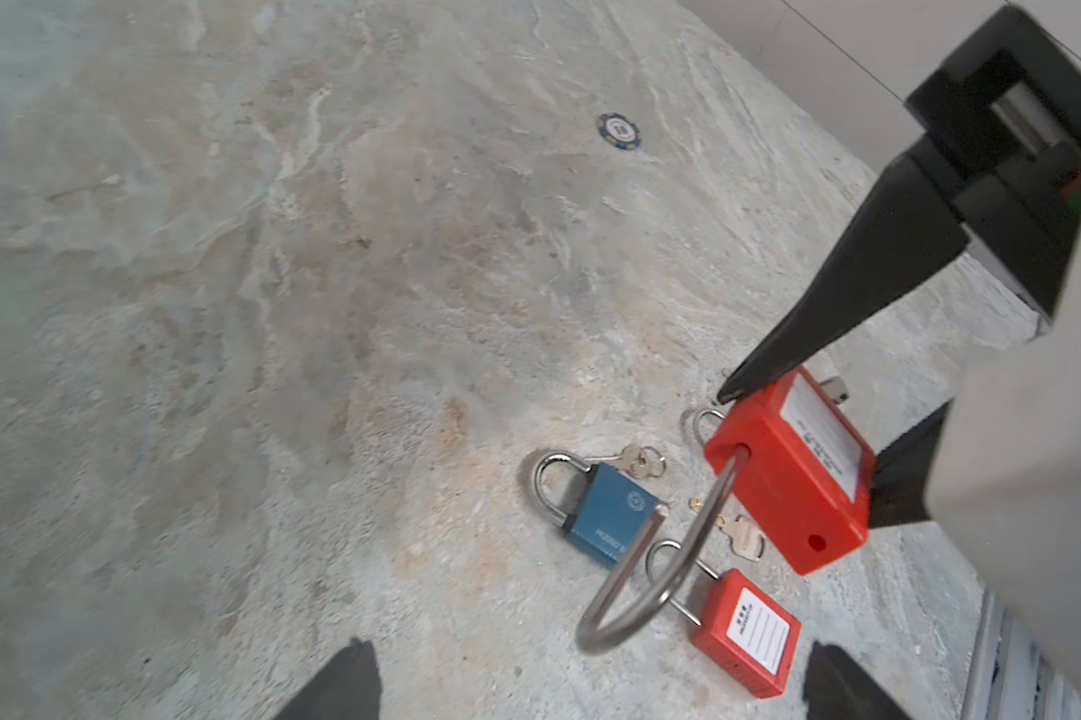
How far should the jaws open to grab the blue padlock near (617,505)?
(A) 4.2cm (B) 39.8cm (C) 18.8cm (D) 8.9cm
A
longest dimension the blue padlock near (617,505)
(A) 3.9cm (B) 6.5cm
B
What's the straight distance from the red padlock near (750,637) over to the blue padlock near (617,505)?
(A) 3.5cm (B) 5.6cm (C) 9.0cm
C
